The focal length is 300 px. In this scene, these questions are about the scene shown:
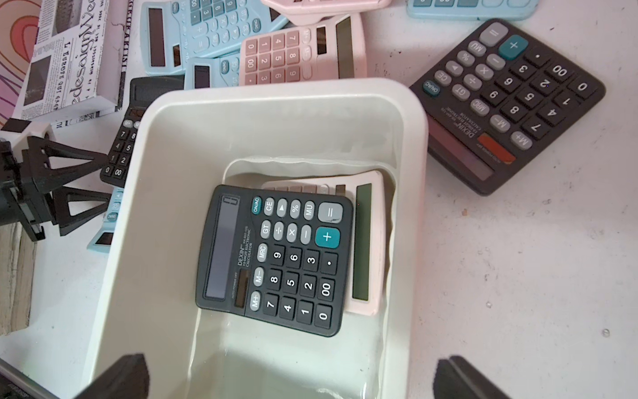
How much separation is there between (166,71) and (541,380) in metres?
0.51

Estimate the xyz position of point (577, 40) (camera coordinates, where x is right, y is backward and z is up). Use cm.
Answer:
(23.7, -29.7, 13.6)

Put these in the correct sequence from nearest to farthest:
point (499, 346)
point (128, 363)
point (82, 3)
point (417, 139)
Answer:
1. point (128, 363)
2. point (417, 139)
3. point (499, 346)
4. point (82, 3)

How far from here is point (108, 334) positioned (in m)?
0.21

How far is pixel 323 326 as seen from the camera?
10.50 inches

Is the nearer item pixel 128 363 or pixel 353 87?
pixel 128 363

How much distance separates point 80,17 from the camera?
46.9 cm

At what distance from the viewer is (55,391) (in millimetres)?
385

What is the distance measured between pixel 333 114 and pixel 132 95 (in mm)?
351

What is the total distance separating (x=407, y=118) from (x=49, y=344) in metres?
0.55

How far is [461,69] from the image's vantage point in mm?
300

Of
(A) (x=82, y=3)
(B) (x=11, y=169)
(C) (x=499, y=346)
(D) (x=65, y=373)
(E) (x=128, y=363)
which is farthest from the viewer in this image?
(A) (x=82, y=3)

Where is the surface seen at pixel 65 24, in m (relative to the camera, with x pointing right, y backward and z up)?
(-0.431, -0.480, 0.276)

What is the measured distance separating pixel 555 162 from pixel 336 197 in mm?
194

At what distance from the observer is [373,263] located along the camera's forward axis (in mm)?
269

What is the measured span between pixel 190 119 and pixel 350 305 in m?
0.20

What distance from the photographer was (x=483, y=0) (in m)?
0.32

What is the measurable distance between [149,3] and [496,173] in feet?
1.61

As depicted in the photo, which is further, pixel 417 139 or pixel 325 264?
pixel 325 264

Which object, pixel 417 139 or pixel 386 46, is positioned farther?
pixel 386 46

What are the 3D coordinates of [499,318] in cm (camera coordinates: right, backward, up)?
(15.4, -26.8, -9.5)

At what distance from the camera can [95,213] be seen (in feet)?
1.25

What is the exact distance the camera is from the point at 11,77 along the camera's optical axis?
0.57 m
